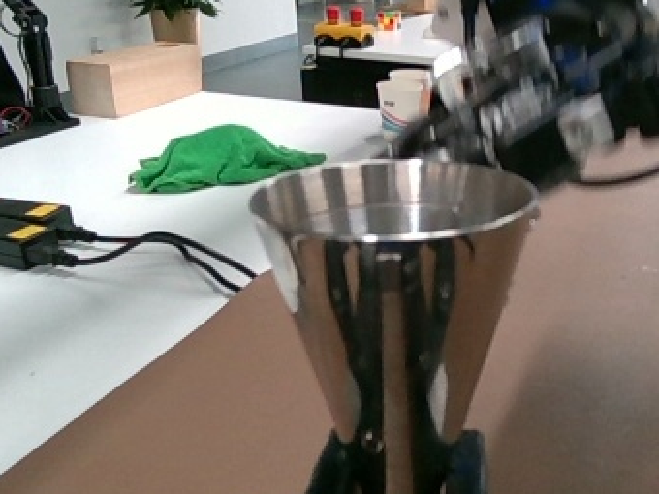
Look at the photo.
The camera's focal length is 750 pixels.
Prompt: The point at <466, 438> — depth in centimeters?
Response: 15.8 centimeters.

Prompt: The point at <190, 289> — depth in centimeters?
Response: 71.7 centimeters.

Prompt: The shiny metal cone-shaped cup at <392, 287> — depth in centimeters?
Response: 10.5 centimeters.

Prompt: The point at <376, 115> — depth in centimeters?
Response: 130.0 centimeters.

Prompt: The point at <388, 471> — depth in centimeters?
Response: 12.8 centimeters.

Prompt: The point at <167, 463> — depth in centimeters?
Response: 48.0 centimeters.

